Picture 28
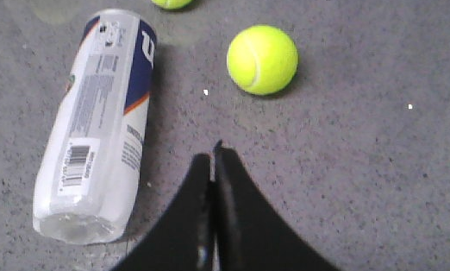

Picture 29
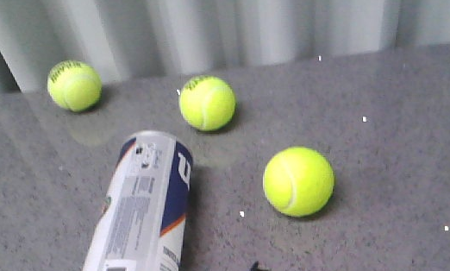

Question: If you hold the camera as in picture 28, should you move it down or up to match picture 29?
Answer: up

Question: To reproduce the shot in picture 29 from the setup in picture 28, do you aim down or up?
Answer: up

